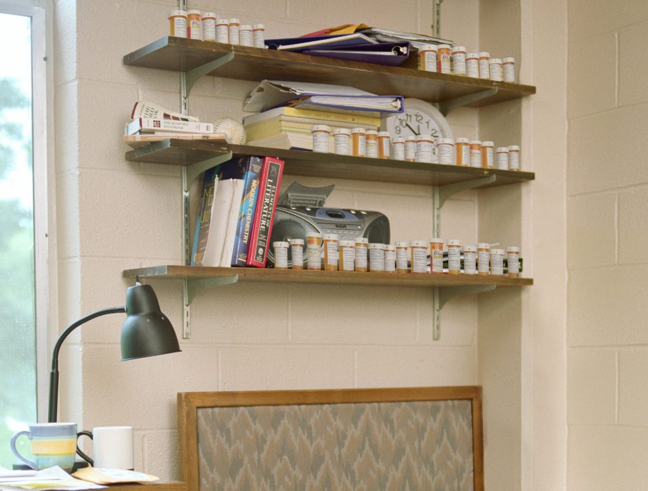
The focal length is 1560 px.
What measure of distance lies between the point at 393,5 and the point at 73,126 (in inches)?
53.0

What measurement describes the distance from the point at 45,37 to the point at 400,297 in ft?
4.63

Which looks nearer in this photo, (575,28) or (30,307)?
(30,307)

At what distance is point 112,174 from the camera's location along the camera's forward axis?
13.5 feet

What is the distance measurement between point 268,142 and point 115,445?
115cm

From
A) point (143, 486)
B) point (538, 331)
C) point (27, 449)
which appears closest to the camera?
point (143, 486)

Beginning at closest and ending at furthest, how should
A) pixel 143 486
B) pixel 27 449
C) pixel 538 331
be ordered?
pixel 143 486, pixel 27 449, pixel 538 331

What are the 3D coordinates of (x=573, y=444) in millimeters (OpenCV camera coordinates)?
(790, 630, 4934)

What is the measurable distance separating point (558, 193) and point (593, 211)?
0.17 meters

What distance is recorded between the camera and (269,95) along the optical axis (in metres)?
4.36

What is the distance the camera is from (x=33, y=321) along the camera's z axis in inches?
161

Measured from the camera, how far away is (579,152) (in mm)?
5009

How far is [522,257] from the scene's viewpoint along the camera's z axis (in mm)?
4917

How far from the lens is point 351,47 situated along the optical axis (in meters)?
4.28

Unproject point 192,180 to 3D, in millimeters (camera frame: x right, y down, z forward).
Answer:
(-362, -178, 4273)

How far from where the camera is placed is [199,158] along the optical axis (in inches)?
161

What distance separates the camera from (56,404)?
3560 mm

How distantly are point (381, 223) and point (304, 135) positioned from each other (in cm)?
47

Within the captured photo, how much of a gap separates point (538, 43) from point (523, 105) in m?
0.22

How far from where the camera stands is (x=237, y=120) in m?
4.47

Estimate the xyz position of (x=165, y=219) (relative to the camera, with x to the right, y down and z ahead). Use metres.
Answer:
(-0.43, -0.07, 4.25)

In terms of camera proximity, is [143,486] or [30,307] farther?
[30,307]
